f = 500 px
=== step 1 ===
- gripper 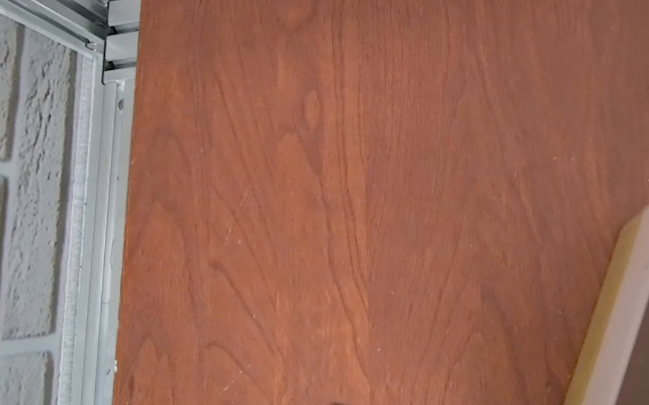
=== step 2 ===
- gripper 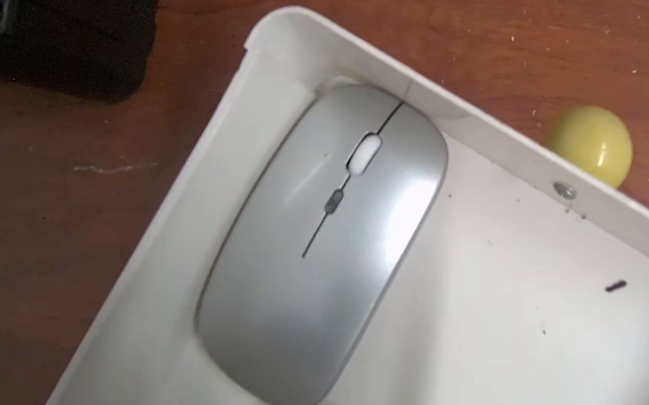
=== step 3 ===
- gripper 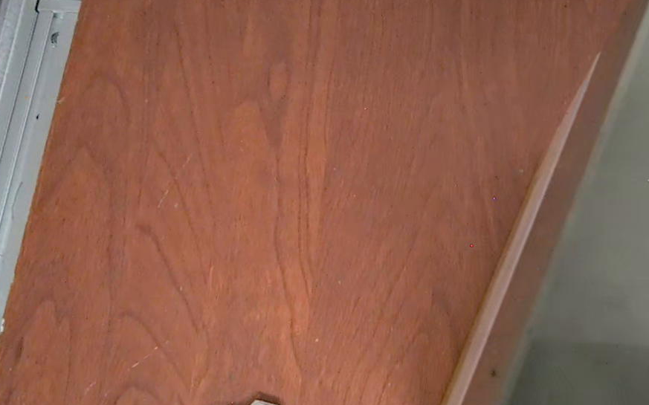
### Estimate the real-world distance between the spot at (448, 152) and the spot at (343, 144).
0.071 m

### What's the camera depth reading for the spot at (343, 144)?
0.344 m

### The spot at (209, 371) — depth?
0.336 m

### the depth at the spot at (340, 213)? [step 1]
0.358 m

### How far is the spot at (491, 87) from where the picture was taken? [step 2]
0.248 m

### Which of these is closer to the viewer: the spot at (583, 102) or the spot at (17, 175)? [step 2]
The spot at (583, 102)

